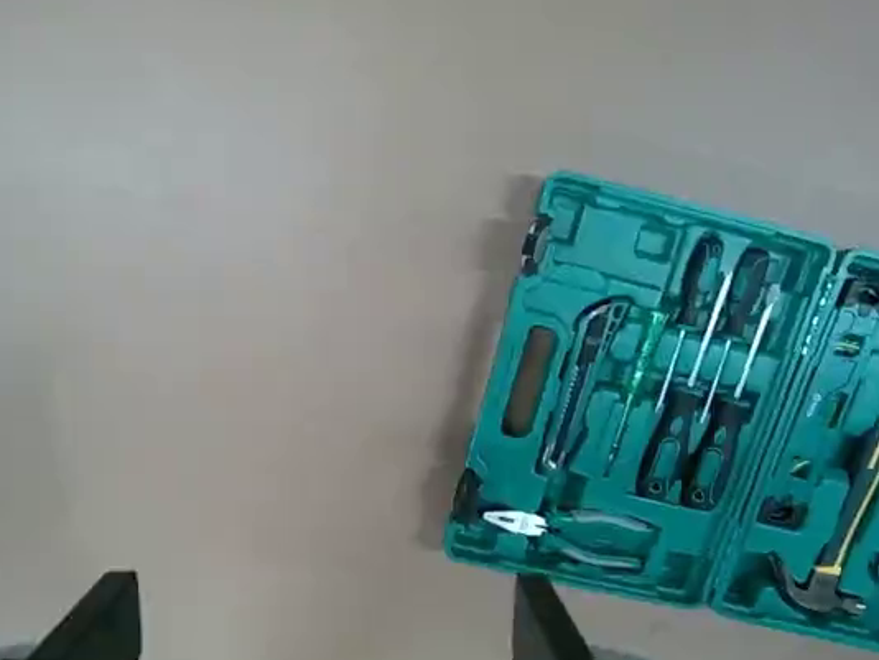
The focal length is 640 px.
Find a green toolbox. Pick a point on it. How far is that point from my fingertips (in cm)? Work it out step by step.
Where the fingertips would meet: at (331, 585), depth ≈ 15.6 cm
Green toolbox: at (679, 446), depth ≈ 56.8 cm
Forward = object depth - fingertip depth = 56.8 - 15.6 = 41.2 cm
Right of the fingertips ≈ 28.9 cm
Down from the fingertips ≈ 1.1 cm
Total distance = √(forward² + right² + down²) = √(41.2² + 28.9² + 1.1²) = 50.3 cm
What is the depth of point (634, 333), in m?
0.556
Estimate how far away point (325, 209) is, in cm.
55.9
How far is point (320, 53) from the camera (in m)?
0.533
